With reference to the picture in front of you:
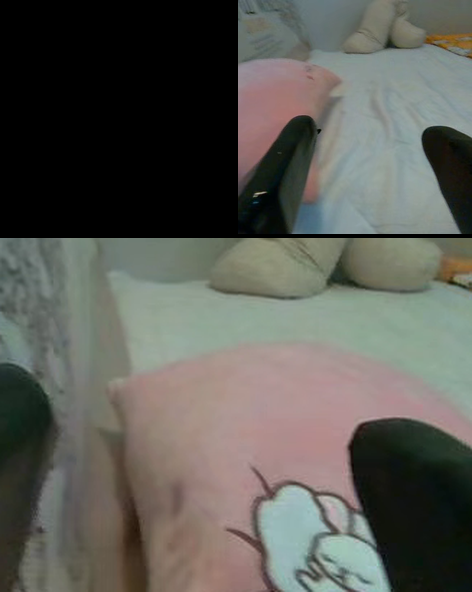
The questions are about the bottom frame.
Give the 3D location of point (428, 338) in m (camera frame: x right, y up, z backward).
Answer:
(0.305, 0.124, -0.998)

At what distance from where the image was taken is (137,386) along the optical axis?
44.4 centimetres

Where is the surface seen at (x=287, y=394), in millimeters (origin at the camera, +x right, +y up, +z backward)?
(30, 12, -363)

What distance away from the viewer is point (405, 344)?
95.7 centimetres

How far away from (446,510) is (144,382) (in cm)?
37.7

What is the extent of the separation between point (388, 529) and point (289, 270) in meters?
1.146

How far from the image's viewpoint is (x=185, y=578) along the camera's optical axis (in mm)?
242

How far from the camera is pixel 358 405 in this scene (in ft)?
1.185

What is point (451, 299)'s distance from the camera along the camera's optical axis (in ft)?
4.143

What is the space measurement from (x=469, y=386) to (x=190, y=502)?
2.105 ft

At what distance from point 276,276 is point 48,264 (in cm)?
92.6

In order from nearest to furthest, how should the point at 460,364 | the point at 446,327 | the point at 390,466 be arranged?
1. the point at 390,466
2. the point at 460,364
3. the point at 446,327

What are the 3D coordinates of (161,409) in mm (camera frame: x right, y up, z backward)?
(-49, 3, -380)

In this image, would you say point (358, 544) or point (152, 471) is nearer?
point (358, 544)

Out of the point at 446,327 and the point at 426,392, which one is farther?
the point at 446,327

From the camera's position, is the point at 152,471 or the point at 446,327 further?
the point at 446,327

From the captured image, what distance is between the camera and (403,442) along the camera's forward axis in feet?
0.310

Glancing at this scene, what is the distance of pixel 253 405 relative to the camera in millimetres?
347

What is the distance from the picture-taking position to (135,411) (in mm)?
403

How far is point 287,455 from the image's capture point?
297 mm

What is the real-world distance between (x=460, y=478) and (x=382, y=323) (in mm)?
1026

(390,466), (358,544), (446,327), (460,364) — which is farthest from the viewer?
(446,327)

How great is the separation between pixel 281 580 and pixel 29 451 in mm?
171
